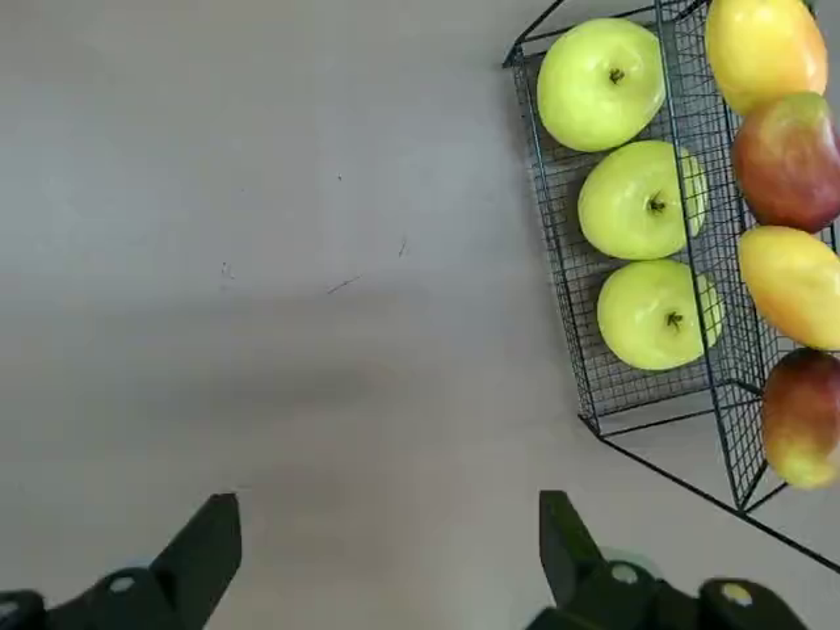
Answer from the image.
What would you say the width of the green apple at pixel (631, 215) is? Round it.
4 in

